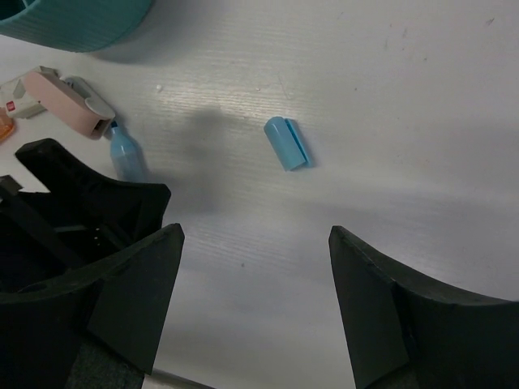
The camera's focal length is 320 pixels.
Is the blue cap seen at [281, 130] rightward of where the gripper currently is? Yes or no?
Yes.
Along the approach direction, how far must the gripper still advance to reach the blue cap seen at [281, 130]? Answer in inches. Just the number.
4.0
